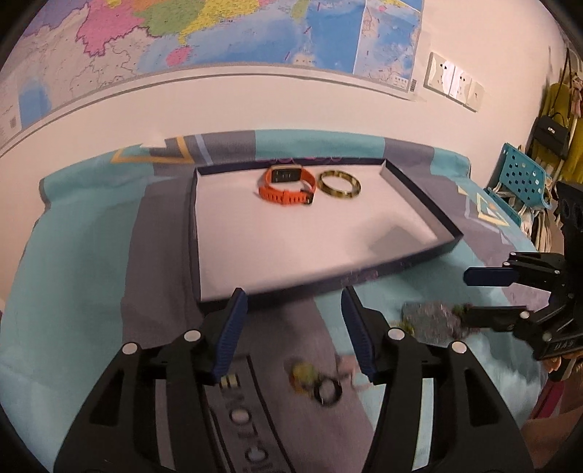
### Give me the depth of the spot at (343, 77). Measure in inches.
11.8in.

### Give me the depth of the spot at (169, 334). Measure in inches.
5.5in.

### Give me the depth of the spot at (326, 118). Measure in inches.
13.8in.

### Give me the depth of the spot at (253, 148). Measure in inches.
12.9in.

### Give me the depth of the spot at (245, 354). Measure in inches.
5.5in.

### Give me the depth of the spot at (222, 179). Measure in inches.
10.7in.

